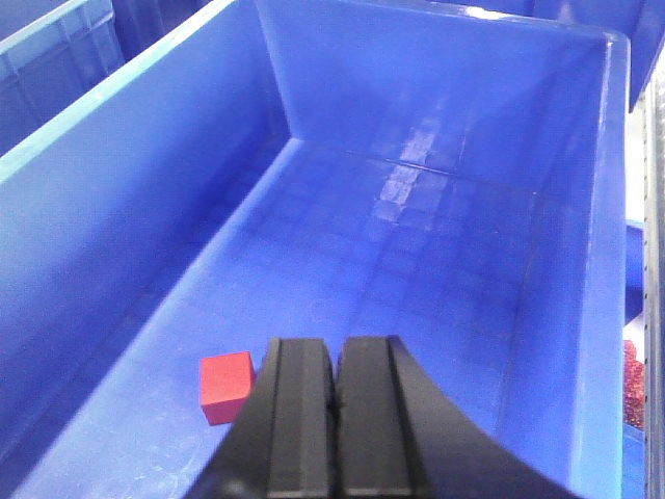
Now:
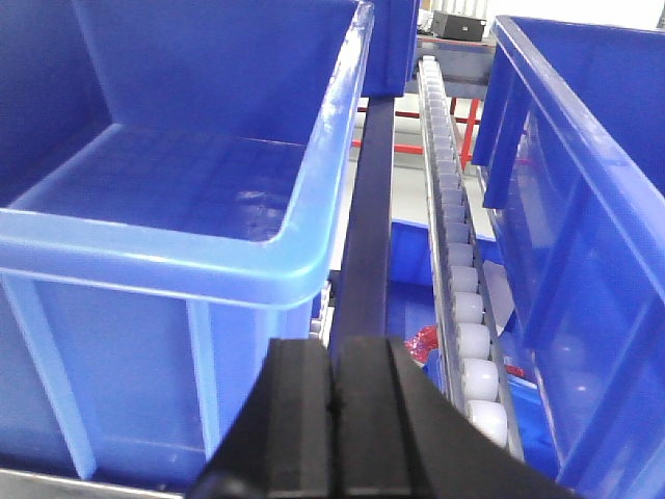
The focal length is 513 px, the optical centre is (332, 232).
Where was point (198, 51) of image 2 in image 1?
[391, 76]
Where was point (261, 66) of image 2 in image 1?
[462, 98]
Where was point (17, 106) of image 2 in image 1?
[204, 151]
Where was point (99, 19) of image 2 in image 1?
[285, 35]
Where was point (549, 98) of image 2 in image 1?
out of view
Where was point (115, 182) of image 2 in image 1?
[294, 232]
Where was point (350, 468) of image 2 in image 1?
on the gripper
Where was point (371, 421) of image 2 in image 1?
on the gripper
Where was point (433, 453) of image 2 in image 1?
on the gripper
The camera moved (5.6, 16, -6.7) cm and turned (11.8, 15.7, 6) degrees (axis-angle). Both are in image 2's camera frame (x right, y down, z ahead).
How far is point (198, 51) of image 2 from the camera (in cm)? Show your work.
Match in image 1: (391, 76)
Lens distortion: small
Without the rotation = (391, 76) rotated by (-11.8, -15.7, -6) degrees = (239, 188)
Parallax in y = 188 − 51 = 137 px
Pixels from centre = 188 − 232 = -44 px
Depth = (focal length × move down − pixels from centre × move ahead) ÷ parallax = (513 × 16 − (-44) × (-6.7)) ÷ 137 = (8208 − 294.8) ÷ 137 = 7913.2 ÷ 137 = 57.8 cm
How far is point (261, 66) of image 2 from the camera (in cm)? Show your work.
Match in image 1: (462, 98)
Lens distortion: small
Without the rotation = (462, 98) rotated by (-11.8, -15.7, -6) degrees = (308, 204)
Parallax in y = 204 − 66 = 138 px
Pixels from centre = 204 − 232 = -28 px
Depth = (focal length × move down − pixels from centre × move ahead) ÷ parallax = (513 × 16 − (-28) × (-6.7)) ÷ 138 = (8208 − 187.6) ÷ 138 = 8020.4 ÷ 138 = 58.1 cm
